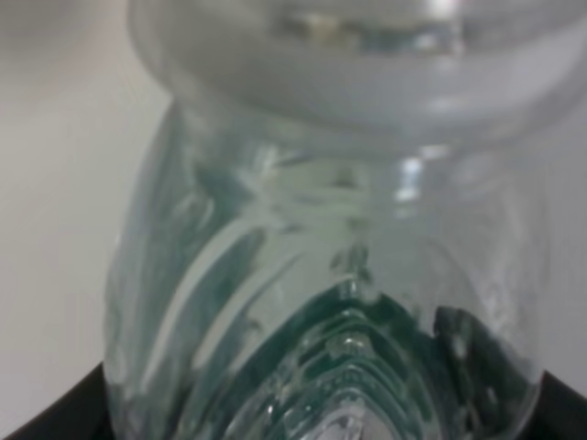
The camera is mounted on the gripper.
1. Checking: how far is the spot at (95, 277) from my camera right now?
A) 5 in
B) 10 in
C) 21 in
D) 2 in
B) 10 in
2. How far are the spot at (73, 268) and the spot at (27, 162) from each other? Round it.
2 in.
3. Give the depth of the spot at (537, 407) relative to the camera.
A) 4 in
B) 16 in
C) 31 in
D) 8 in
A) 4 in
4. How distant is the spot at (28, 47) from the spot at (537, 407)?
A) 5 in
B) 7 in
B) 7 in
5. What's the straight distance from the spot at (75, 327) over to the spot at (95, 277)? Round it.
1 in.
